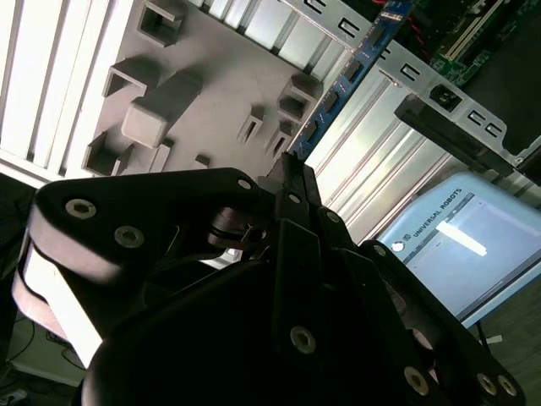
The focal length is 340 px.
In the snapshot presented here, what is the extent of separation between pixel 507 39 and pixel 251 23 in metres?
0.247

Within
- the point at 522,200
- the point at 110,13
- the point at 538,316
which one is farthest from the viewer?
the point at 538,316

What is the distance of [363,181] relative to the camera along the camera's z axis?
1.387 feet

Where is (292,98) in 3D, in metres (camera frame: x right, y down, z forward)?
(0.025, -0.108, 0.352)

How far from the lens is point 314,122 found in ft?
0.540

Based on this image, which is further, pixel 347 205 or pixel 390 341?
pixel 347 205

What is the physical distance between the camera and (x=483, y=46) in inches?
12.66

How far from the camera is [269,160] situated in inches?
15.87

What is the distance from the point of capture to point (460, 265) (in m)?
0.460

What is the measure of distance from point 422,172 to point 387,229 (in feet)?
0.270

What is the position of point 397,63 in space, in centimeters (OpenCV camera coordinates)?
(7.2, -7.8, 18.7)

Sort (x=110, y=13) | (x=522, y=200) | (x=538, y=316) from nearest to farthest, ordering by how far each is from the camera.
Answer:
(x=110, y=13)
(x=522, y=200)
(x=538, y=316)

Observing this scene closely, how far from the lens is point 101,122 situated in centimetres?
38.4

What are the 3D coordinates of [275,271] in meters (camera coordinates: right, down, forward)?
(0.002, 0.017, 0.080)

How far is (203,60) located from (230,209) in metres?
0.289

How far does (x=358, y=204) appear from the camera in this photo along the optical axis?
441mm

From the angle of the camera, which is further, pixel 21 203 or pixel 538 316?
pixel 538 316

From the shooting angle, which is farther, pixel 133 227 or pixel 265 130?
pixel 265 130

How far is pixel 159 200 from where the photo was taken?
0.087 metres

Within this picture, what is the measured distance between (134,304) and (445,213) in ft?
1.357

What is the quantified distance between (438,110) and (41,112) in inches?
16.31

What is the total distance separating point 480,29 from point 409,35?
180 millimetres

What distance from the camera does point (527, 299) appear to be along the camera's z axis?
5.617 feet
